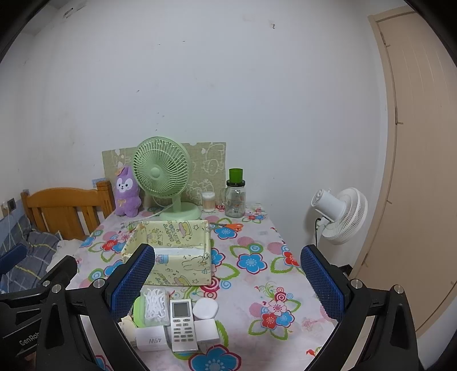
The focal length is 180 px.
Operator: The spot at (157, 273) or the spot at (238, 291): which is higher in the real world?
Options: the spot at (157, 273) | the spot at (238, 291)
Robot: the spot at (157, 273)
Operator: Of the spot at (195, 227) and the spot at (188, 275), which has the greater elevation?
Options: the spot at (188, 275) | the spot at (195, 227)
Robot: the spot at (195, 227)
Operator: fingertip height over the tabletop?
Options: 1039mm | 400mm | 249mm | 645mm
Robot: 249mm
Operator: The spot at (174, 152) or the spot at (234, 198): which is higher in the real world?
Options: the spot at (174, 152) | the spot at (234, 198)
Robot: the spot at (174, 152)
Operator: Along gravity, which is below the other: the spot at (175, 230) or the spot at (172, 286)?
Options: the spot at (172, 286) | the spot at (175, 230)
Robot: the spot at (172, 286)
